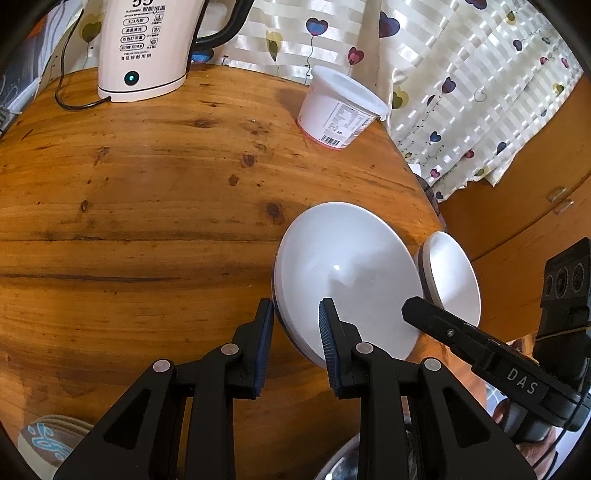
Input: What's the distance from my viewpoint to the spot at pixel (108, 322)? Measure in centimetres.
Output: About 10.6 centimetres
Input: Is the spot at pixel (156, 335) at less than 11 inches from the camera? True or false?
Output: True
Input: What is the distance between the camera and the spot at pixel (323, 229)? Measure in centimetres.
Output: About 15.7 centimetres
